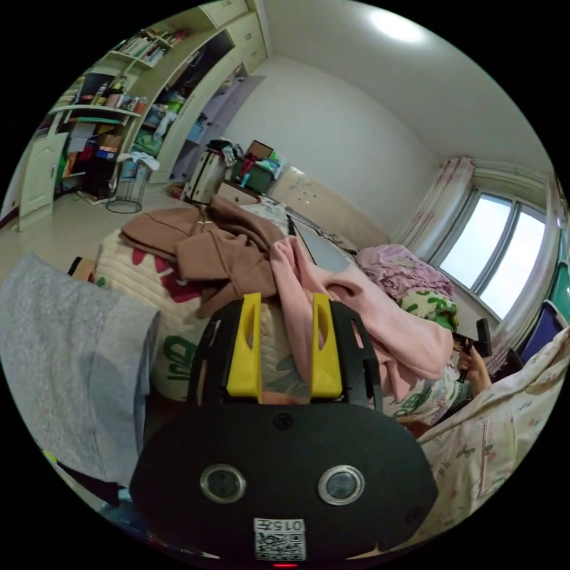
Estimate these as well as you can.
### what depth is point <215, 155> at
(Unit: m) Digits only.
2.115

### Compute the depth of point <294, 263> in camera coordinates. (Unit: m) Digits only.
0.405

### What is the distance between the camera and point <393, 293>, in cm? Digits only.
162.1

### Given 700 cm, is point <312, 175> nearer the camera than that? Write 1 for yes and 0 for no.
1

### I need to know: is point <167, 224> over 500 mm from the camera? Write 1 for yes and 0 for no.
0

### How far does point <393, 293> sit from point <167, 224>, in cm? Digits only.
196.5

